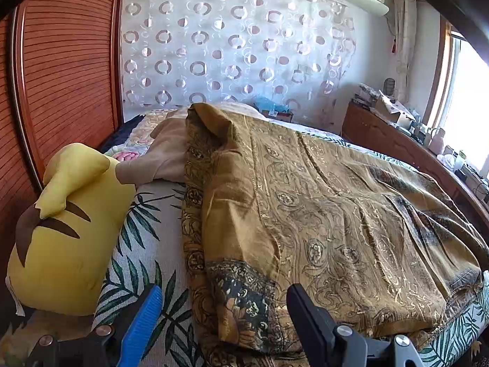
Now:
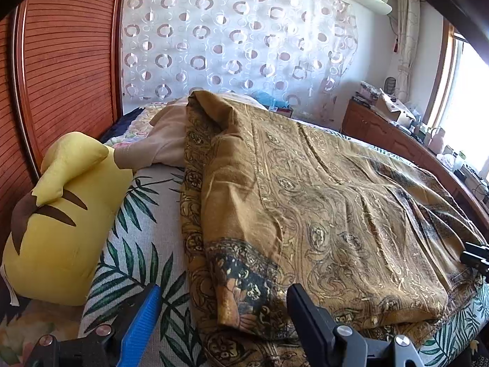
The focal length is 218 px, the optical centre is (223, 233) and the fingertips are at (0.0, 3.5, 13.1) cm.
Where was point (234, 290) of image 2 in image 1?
[233, 309]
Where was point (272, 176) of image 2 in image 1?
[271, 192]
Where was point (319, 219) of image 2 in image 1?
[317, 235]
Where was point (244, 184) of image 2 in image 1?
[243, 201]
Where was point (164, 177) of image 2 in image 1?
[165, 193]
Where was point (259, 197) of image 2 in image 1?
[258, 214]
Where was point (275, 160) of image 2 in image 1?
[273, 174]
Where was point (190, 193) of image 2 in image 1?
[191, 210]
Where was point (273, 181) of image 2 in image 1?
[272, 196]
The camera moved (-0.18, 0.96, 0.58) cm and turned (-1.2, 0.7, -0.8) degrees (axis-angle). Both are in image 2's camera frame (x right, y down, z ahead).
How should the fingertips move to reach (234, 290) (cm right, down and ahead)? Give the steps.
In image 1: (233, 309)
Lens distortion: too large to triangulate
Estimated depth ≈ 10.6 cm
Right of the camera = (x - centre x) · depth / focal length = (234 - 223) · 10.6 / 218 = 0.5 cm
Down from the camera = (y - centre y) · depth / focal length = (290 - 233) · 10.6 / 218 = 2.8 cm
Offset = (right, down, depth) - fingertips = (0.5, 2.8, 10.6) - (0.0, 3.5, 13.1) = (0.5, -0.7, -2.5) cm
Would closing now pinch that exact spot? maybe
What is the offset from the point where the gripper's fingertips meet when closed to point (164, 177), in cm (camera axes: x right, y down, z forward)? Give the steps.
In image 1: (165, 193)
Lens distortion: too large to triangulate
Estimated depth ≈ 20.2 cm
Right of the camera ≈ -5.8 cm
Down from the camera ≈ -5.5 cm
Offset = (right, down, depth) - fingertips = (-5.8, -5.5, 20.2) - (0.0, 3.5, 13.1) = (-5.8, -9.0, 7.1) cm
Would closing now pinch that exact spot? no
